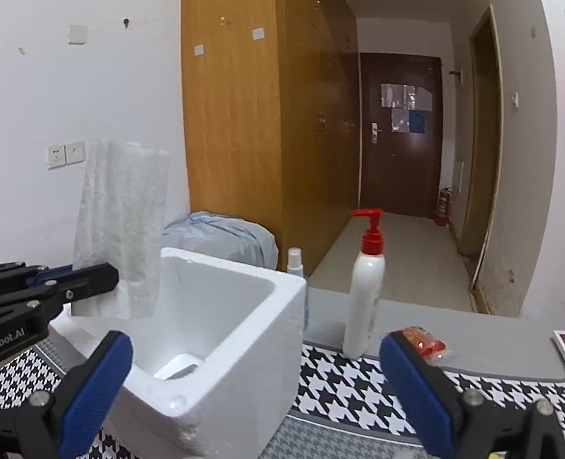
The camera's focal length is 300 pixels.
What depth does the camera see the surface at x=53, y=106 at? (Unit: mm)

842

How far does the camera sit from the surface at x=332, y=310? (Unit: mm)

492

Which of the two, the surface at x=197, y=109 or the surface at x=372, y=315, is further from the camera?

surface at x=197, y=109

